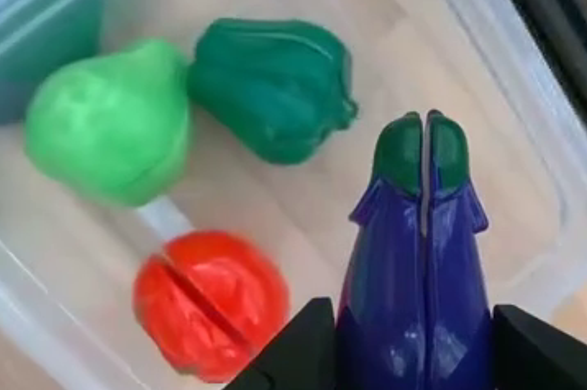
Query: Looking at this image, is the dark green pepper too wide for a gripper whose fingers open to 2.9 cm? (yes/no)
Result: yes
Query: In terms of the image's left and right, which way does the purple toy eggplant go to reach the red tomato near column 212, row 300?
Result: left
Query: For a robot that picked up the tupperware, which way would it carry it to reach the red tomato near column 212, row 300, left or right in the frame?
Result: right
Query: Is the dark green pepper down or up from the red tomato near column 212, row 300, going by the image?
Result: up
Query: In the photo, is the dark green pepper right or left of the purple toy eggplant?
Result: left
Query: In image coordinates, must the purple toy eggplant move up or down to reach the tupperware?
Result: up
